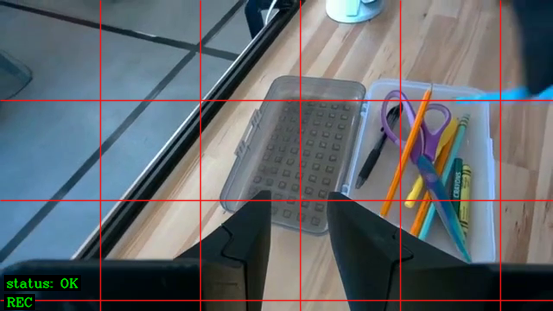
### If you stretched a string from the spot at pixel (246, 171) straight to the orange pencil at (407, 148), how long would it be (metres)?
0.195 m.

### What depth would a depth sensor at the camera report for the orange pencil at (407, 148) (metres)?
0.310 m.

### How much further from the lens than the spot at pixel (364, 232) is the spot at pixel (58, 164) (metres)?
1.630 m.

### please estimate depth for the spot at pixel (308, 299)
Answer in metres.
0.274 m.

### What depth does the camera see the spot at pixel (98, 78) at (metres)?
2.126 m.

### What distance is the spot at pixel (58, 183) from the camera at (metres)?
1.627 m.

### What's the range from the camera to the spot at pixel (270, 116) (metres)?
0.399 m.

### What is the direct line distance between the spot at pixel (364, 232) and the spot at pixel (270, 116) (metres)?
0.335 m.

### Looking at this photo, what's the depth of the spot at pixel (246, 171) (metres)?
0.364 m.

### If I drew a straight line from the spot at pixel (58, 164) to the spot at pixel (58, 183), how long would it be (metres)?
0.145 m.

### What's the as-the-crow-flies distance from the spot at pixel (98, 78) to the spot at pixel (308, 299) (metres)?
2.446 m.

